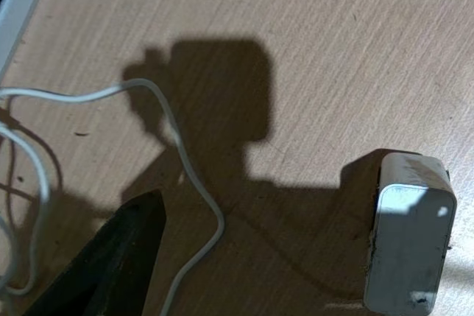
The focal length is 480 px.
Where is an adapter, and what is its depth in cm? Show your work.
Pixel: (409, 241)
Edges: (370, 239), (447, 250)
Span in pixels = sqrt((447 - 370)**2 + (250 - 239)**2) = 78 px
Actual span ~ 2.8 cm
Distance = focal length * actual span / span in pixels = 480 * 2.8 / 78 = 17.2 cm
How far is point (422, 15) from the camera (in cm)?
22.6
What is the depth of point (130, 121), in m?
0.25
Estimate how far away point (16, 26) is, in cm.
24.8
